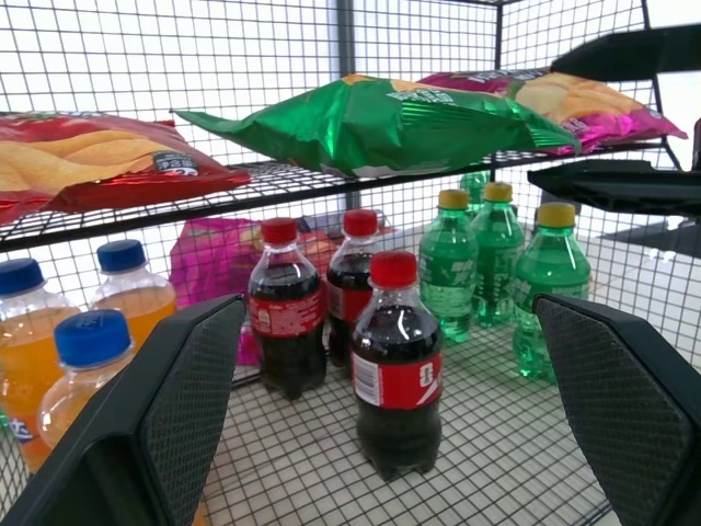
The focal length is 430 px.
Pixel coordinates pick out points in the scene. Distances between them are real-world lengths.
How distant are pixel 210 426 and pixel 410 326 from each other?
20.7 centimetres

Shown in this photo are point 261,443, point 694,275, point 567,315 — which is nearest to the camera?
point 567,315

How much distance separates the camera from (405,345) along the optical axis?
0.892 feet

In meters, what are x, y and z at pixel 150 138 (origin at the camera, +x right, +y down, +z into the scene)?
(-0.085, -0.054, 0.183)

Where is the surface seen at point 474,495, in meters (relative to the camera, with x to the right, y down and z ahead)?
(0.083, 0.155, 0.286)

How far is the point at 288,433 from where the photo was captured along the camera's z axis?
0.350 meters

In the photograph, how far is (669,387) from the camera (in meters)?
0.063

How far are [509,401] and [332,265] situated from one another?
0.635 feet

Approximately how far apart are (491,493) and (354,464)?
0.317 ft

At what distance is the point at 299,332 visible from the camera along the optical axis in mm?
359

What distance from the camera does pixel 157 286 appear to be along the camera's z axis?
1.016ft

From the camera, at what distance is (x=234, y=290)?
0.460m

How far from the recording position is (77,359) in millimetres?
191

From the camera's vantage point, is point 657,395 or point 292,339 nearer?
point 657,395

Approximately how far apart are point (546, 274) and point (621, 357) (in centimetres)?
31.0

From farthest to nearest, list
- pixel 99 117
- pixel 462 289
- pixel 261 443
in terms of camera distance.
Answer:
pixel 462 289 > pixel 261 443 > pixel 99 117

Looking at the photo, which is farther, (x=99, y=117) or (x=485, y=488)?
(x=485, y=488)

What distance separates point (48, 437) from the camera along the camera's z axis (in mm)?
199

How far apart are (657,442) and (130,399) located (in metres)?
0.078

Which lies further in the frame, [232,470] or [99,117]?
[232,470]

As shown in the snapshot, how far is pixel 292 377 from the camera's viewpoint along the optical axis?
1.223ft

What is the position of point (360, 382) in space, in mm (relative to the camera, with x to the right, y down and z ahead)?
(7, 79, 286)

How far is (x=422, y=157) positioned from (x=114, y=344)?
170mm
